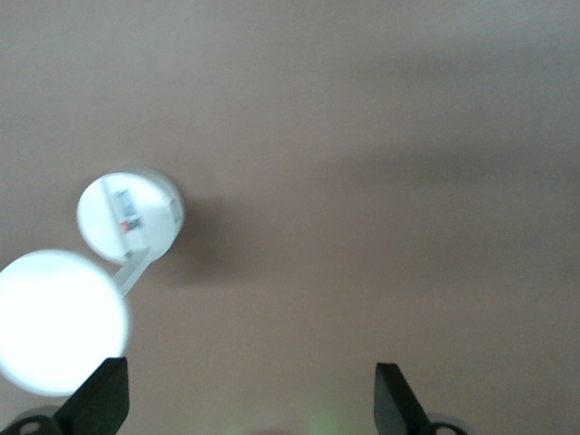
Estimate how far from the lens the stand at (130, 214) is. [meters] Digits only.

0.496

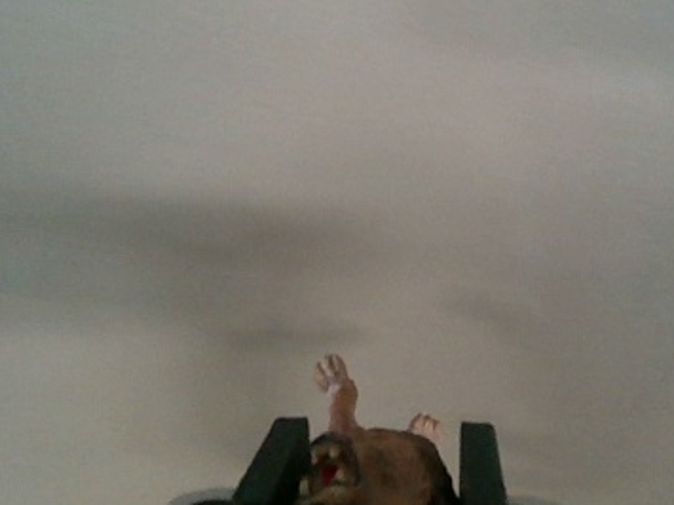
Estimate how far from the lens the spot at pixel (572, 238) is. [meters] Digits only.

0.227

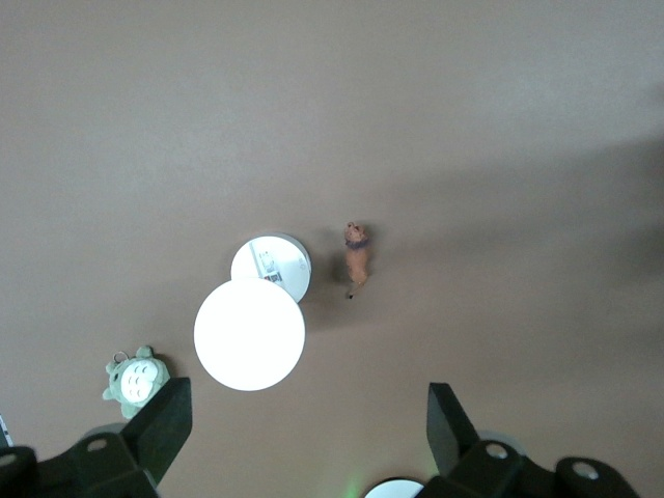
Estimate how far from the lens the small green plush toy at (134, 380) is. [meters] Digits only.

0.610

